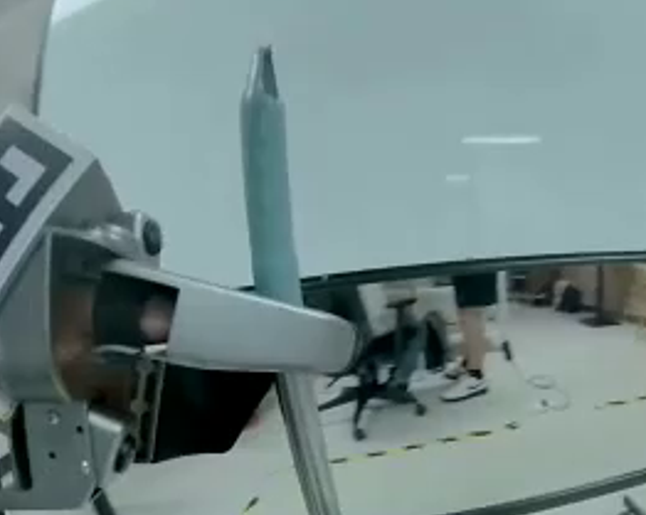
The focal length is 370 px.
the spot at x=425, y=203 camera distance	518mm
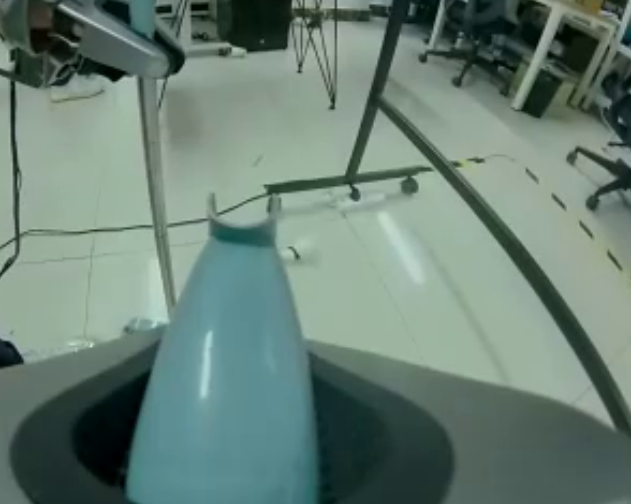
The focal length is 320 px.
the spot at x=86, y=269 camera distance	783mm
